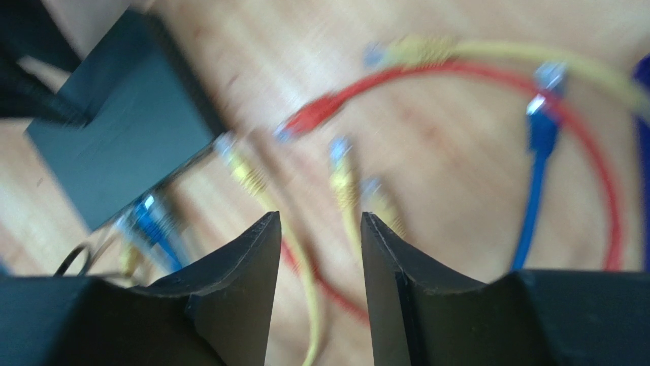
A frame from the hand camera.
**How far do I need to slide sideways to line up with the yellow plug near (344, 184)? Answer in centimetres.**
right: 1.6

**Looking down the gripper's axis, how far ahead of the tips is the red plug near (319, 110)? Answer in centimetres. Digits only.**
8.3

